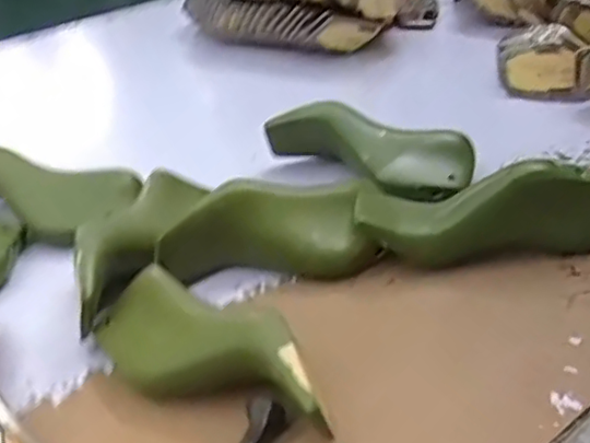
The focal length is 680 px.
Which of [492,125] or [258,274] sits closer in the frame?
[258,274]

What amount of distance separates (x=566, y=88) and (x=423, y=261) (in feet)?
1.316

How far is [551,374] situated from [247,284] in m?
0.279

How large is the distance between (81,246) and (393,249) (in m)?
0.274

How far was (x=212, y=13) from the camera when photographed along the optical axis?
112.3 cm

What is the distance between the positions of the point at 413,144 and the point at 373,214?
0.426 ft

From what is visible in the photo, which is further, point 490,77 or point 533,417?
point 490,77

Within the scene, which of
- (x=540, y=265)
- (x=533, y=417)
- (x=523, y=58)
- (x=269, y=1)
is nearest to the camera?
(x=533, y=417)

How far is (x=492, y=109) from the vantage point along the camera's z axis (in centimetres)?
96.4

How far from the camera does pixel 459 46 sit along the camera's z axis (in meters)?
1.026

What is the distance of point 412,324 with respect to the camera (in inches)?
22.85

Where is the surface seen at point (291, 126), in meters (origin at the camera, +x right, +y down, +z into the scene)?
(-0.004, -0.107, 0.763)

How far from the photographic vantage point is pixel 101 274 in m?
0.575

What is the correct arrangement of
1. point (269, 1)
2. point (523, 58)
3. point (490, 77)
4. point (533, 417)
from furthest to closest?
point (269, 1)
point (490, 77)
point (523, 58)
point (533, 417)

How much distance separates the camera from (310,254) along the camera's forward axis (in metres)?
0.637

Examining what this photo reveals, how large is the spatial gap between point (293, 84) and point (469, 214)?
616mm

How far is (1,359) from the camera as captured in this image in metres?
0.591

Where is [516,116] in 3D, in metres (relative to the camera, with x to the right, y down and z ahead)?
(0.305, -0.145, 0.923)

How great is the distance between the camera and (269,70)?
115.7 cm

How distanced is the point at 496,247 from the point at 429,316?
0.310ft

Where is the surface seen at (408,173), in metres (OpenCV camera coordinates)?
(0.120, -0.051, 0.717)

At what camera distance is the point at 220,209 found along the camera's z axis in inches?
25.07

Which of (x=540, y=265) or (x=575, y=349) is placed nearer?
(x=575, y=349)
